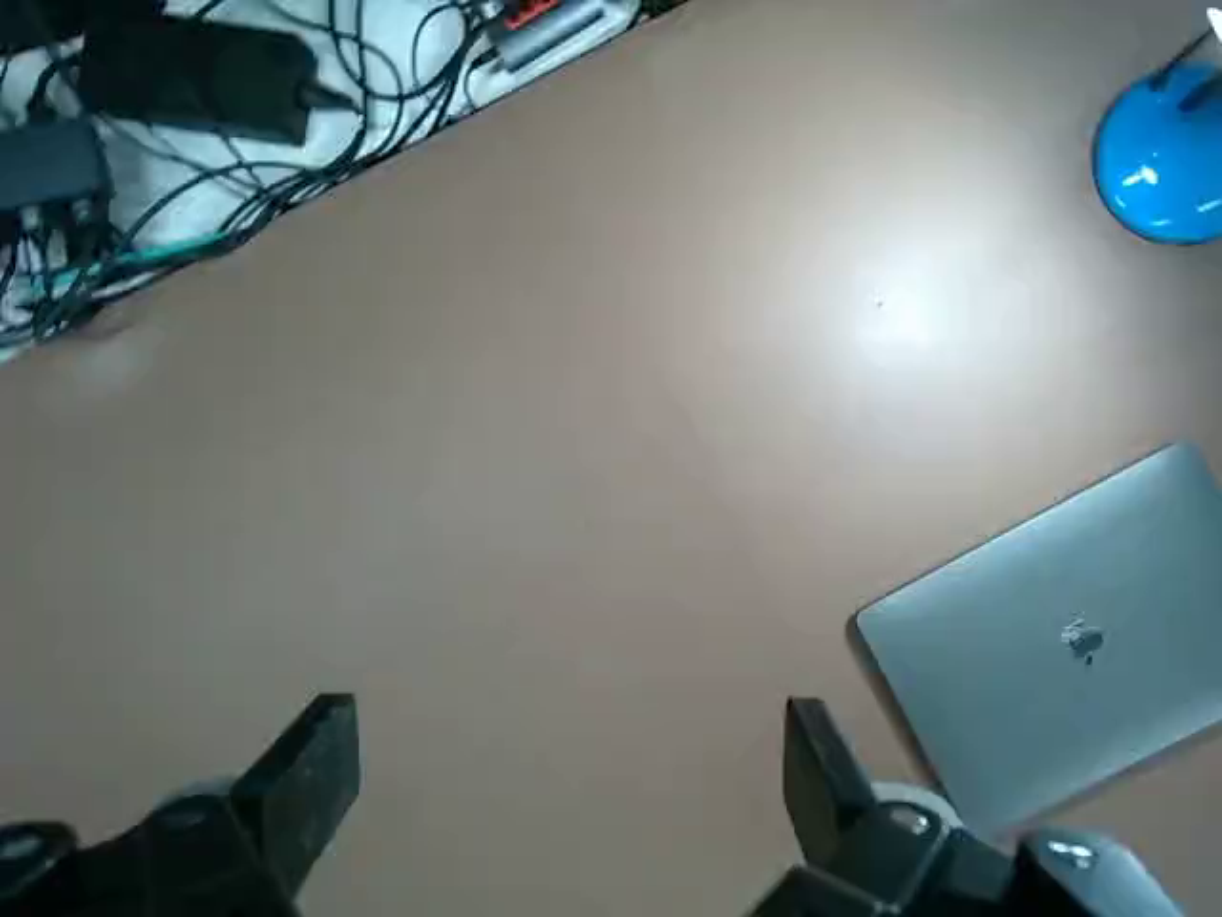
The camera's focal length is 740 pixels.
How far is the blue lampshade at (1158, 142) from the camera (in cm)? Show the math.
Actual span ≈ 12.9 cm
Edge pixels: (1158, 73), (1158, 241)
Span in the image = 241 - 73 = 168 px
Depth = focal length · actual span / span in the image = 740 · 12.9 / 168 = 56.8 cm
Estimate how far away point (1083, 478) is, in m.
0.59
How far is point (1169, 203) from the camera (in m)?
0.58
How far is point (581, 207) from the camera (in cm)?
61.2
